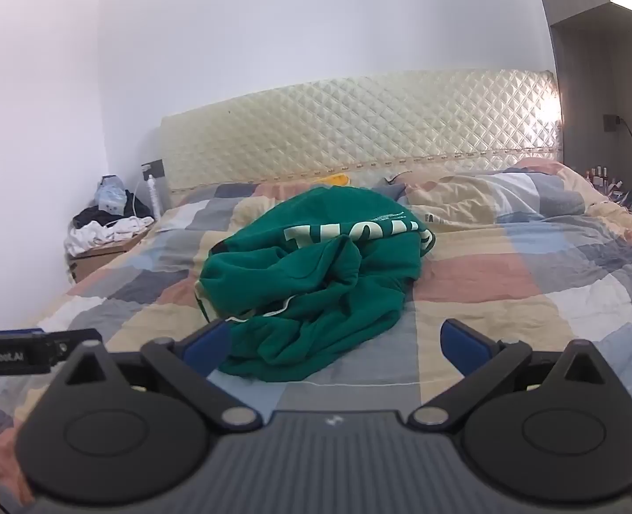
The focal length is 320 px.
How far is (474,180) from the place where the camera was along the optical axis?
84.1 centimetres

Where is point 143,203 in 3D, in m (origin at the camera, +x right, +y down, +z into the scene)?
(-0.939, -0.278, 1.569)

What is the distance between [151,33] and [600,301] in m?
2.067

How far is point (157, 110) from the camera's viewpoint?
4.666 ft

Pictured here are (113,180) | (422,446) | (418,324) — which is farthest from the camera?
(113,180)

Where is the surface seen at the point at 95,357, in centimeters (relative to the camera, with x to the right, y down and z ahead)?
(-5.9, 2.8, 6.9)

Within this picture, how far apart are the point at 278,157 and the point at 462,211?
804mm

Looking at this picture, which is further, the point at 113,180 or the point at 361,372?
the point at 113,180

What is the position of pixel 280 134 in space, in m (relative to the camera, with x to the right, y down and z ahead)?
(-0.151, -0.508, 1.281)

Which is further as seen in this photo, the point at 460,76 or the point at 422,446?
the point at 460,76

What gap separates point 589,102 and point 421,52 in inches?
36.17

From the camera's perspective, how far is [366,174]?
127.4 centimetres

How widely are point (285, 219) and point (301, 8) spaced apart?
3.720ft

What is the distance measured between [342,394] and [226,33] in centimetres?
158.8

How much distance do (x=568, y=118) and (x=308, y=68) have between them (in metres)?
1.274

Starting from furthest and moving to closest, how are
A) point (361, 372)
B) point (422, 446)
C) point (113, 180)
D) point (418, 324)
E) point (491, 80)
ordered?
point (113, 180)
point (491, 80)
point (418, 324)
point (361, 372)
point (422, 446)

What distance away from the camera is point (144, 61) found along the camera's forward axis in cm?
133.3

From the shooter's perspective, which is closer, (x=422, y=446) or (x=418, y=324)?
(x=422, y=446)

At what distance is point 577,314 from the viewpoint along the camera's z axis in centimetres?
38.9

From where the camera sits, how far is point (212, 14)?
121.8 centimetres

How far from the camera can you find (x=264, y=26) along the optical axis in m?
1.226

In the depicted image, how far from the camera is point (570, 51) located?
971 mm

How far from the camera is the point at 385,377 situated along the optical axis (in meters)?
0.384
